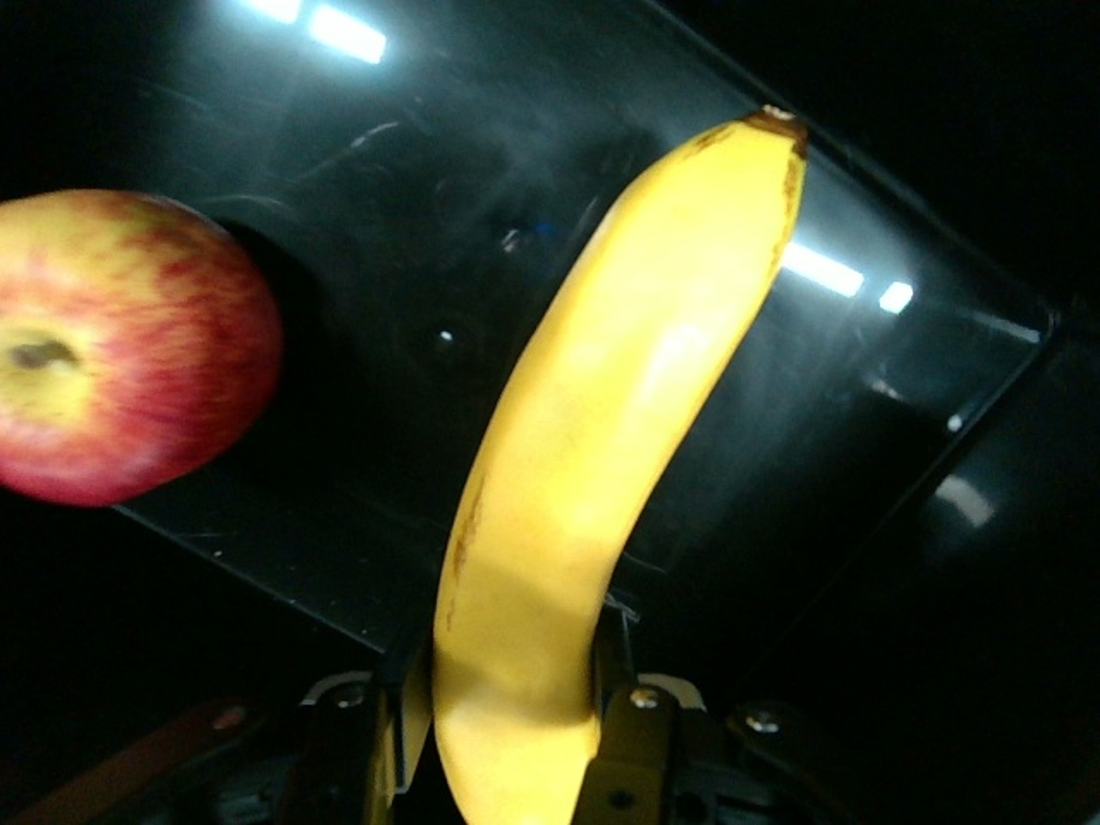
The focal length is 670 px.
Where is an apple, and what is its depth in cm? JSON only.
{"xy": [121, 342], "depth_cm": 13.8}
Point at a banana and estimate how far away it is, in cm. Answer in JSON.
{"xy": [585, 483], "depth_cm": 13.0}
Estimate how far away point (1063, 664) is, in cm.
15.4
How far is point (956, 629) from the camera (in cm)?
18.0
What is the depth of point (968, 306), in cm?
19.5
